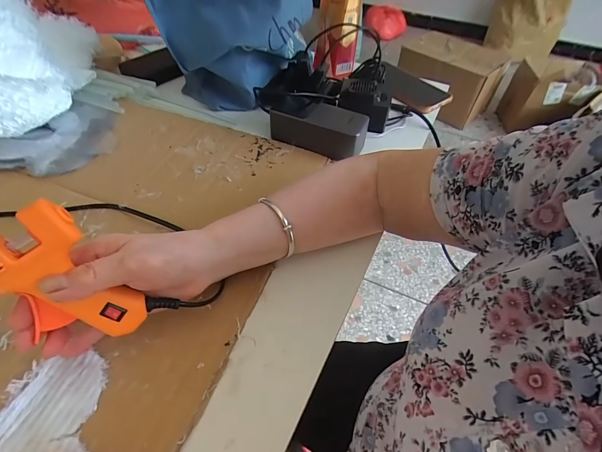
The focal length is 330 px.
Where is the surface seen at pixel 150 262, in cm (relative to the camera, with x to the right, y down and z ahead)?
(-10.7, 2.6, 23.2)

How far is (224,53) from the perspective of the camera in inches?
17.82

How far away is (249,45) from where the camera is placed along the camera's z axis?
0.441 metres

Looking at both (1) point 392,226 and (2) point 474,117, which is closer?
(1) point 392,226

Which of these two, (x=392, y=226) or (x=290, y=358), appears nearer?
(x=290, y=358)

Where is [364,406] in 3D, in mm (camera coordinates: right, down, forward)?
(69, 194, 353)

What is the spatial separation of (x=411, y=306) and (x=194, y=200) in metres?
1.010

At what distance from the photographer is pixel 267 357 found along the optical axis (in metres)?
0.280

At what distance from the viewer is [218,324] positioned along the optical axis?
0.289 m

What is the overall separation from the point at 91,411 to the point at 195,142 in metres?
0.341

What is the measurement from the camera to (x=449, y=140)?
76.77 inches

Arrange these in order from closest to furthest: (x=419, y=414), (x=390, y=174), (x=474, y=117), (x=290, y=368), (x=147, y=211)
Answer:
(x=419, y=414) < (x=290, y=368) < (x=390, y=174) < (x=147, y=211) < (x=474, y=117)

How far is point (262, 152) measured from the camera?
1.492 ft

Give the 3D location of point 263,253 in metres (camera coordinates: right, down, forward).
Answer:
(-0.034, 0.025, 0.298)

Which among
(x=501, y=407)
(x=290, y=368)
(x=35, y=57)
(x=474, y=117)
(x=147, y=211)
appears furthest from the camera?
(x=474, y=117)

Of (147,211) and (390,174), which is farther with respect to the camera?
(147,211)

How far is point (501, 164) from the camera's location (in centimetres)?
24.4

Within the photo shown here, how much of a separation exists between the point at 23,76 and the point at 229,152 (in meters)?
0.276

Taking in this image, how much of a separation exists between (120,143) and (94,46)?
22.2 centimetres

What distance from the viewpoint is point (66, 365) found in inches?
10.26

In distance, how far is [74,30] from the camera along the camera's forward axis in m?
0.517

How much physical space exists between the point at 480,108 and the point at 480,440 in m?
2.139

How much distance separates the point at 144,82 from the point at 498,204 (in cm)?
55.0
